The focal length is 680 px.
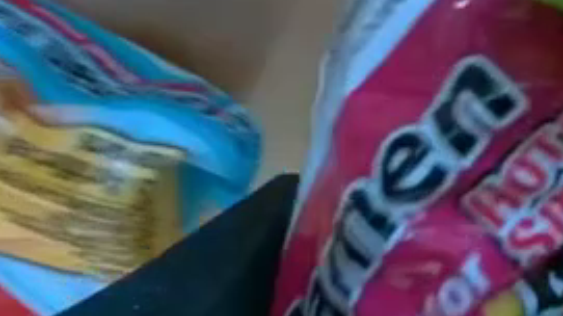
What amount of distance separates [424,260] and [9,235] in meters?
0.082

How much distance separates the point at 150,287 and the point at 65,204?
0.163ft

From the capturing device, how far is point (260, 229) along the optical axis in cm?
8.6

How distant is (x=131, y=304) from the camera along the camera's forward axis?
0.225ft

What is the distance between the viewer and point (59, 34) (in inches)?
5.11

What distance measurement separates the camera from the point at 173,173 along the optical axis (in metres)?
0.114

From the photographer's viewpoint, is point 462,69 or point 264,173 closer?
point 462,69

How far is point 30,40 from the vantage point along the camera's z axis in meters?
0.123

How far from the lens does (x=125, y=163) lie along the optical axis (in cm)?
11.3

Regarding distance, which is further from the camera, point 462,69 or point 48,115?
point 48,115

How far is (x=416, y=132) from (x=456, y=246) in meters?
0.012

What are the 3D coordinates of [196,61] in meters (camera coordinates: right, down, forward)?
(-0.018, -0.021, 0.150)

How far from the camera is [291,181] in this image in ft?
0.340

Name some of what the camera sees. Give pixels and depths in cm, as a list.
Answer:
- red-pink packet (501,159): 6.4 cm

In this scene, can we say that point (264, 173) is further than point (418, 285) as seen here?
Yes

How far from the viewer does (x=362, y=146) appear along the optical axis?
6.8 centimetres

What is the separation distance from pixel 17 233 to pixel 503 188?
87 mm

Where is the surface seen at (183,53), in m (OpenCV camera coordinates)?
(-0.021, -0.023, 0.149)
